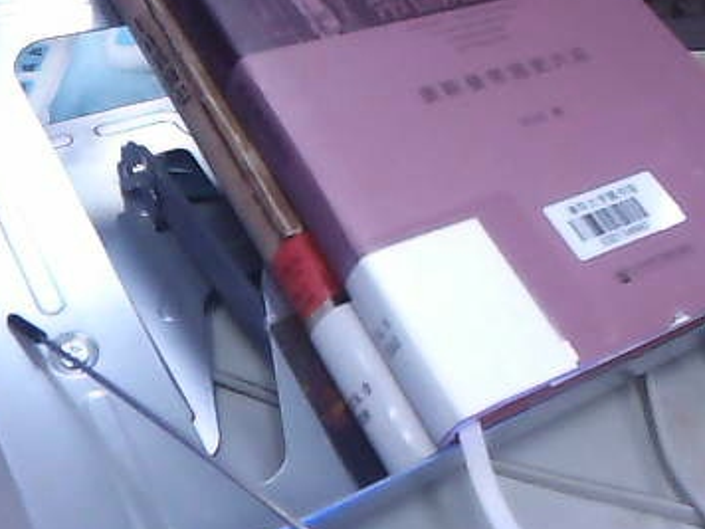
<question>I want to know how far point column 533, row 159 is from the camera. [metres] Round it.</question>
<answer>~0.25 m</answer>
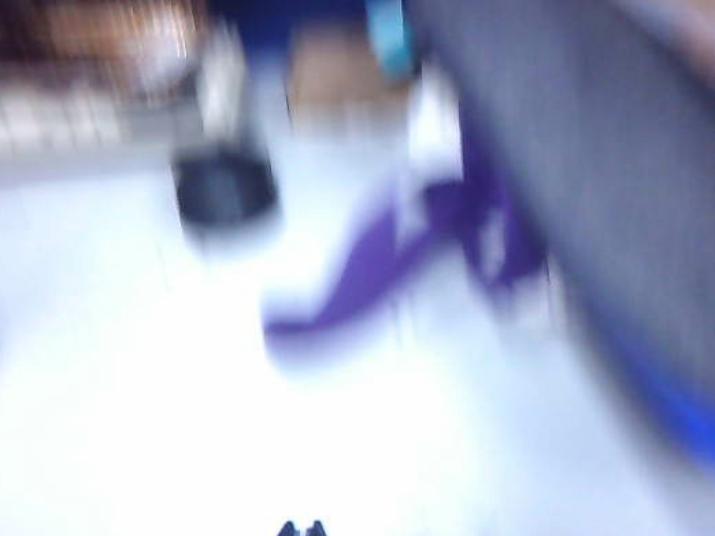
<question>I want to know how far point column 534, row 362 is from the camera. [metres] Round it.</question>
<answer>~0.30 m</answer>
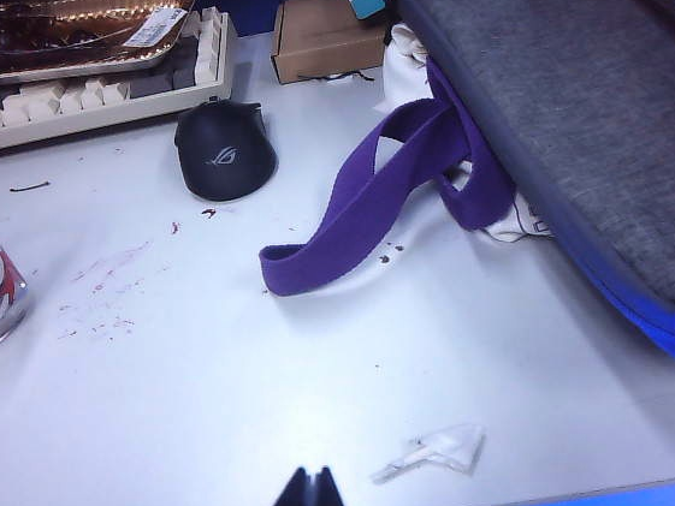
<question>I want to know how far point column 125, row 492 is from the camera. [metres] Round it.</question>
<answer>~0.23 m</answer>
